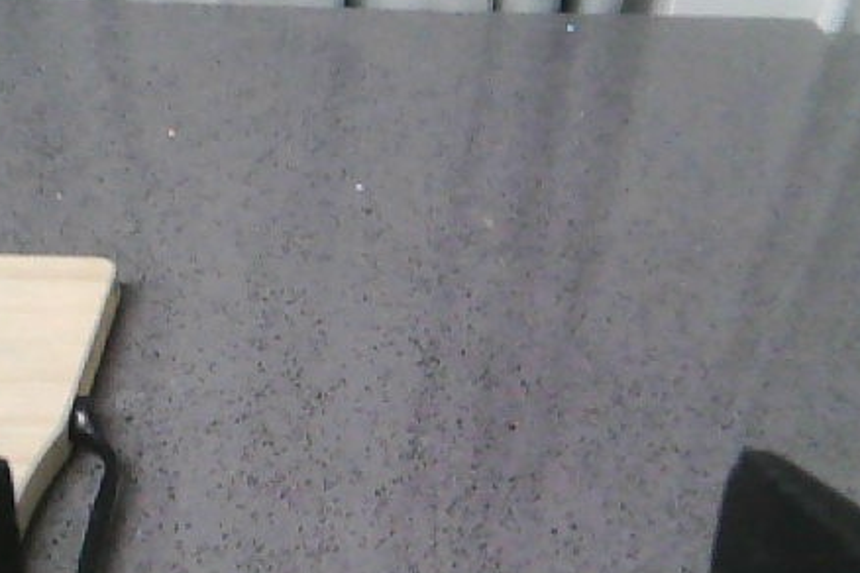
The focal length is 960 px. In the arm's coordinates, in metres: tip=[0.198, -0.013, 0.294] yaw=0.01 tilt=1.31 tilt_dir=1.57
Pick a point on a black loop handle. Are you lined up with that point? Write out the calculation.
Black loop handle: at (87, 434)
Spot straight below the gripper: below the picture
Offset right in the picture: about -0.102 m
Offset up in the picture: about 0.172 m
Picture right, in the arm's axes = (cos(yaw), sin(yaw)) = (cos(0.01), sin(0.01)) = (1.000, 0.010)
Picture up, in the arm's axes = (-sin(yaw), cos(yaw)) = (-0.010, 1.000)
Move = offset right * picture right + offset up * picture up = -0.102 * (1.000, 0.010) + 0.172 * (-0.010, 1.000) = (-0.104, 0.171) m
Target = tip + move = (0.198, -0.013) + (-0.104, 0.171) = (0.094, 0.158) m
Length of the move = sqrt((-0.104)^2 + 0.171^2) = 0.200 m
Lined up (within 0.02 m)? 0.200 >= 0.02, so no
